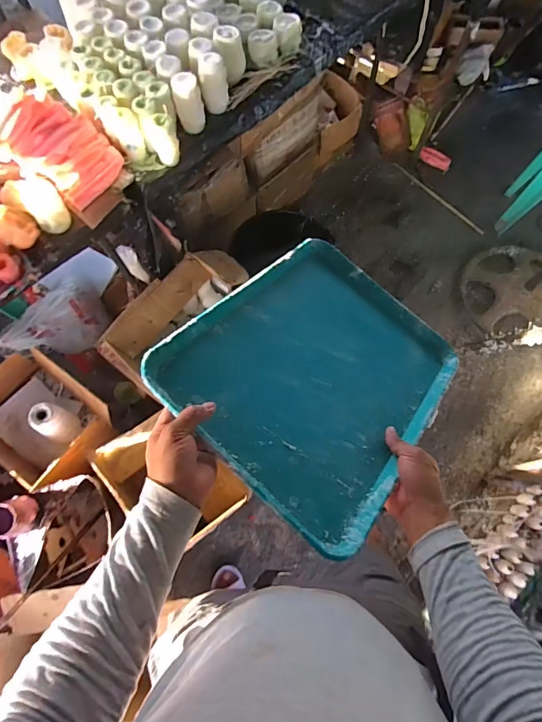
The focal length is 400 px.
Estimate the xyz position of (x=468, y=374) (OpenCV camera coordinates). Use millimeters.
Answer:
(723, 48, 1455)

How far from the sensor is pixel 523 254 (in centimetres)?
154.1

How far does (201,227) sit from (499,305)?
1105mm

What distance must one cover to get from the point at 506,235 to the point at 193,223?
1.279 m

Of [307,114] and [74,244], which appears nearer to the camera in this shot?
[74,244]

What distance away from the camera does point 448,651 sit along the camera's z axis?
0.417m

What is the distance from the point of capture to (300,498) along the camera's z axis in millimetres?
484

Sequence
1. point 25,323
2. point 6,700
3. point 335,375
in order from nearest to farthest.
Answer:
point 6,700 < point 335,375 < point 25,323

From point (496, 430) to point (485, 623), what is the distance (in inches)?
45.19

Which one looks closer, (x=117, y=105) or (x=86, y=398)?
(x=117, y=105)

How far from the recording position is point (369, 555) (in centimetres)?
75.4

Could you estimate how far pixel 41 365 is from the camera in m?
1.234

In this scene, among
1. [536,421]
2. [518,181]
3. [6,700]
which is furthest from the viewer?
[518,181]

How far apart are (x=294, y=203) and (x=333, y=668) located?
66.94 inches

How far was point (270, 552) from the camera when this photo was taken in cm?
128.8

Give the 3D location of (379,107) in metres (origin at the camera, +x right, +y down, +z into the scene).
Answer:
(0.443, -1.036, 1.602)

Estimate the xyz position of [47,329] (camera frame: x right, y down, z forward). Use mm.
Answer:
(-681, -97, 1211)

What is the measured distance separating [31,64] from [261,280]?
90.4 centimetres

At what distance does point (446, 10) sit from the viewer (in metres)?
1.499

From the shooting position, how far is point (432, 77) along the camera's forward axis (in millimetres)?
1512

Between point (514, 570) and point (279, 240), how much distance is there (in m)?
1.230

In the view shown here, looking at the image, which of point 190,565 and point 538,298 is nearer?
point 190,565

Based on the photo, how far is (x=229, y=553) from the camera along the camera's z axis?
1.283 meters
